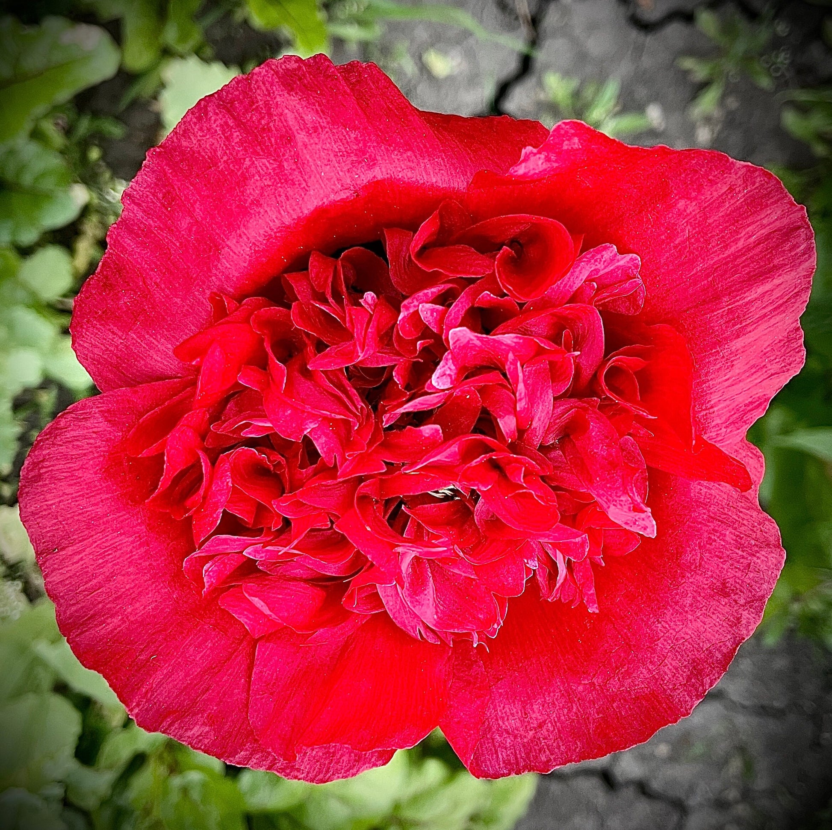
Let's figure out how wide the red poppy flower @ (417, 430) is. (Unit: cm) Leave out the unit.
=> 11.1
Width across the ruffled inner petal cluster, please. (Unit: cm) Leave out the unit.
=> 7.7
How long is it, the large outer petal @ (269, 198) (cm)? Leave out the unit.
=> 6.5
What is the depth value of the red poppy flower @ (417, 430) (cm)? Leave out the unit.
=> 15.5
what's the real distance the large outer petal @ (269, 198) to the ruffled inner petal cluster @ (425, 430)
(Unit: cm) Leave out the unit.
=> 3.7
